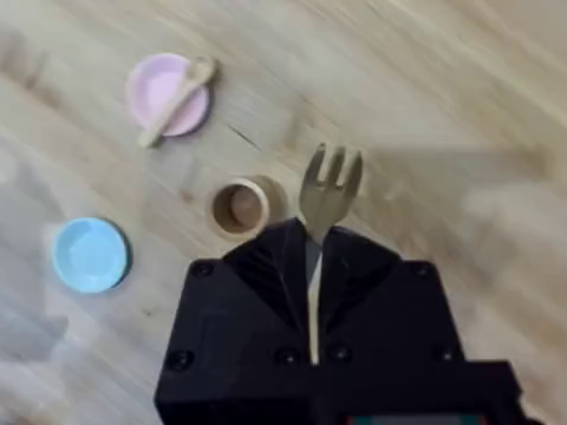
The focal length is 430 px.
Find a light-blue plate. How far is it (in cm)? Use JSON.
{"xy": [89, 249], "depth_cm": 44.8}
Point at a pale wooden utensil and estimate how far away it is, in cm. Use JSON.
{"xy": [202, 66], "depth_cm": 41.0}
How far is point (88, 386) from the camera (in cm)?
46.4
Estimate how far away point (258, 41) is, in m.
0.42
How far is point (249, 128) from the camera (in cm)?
42.8
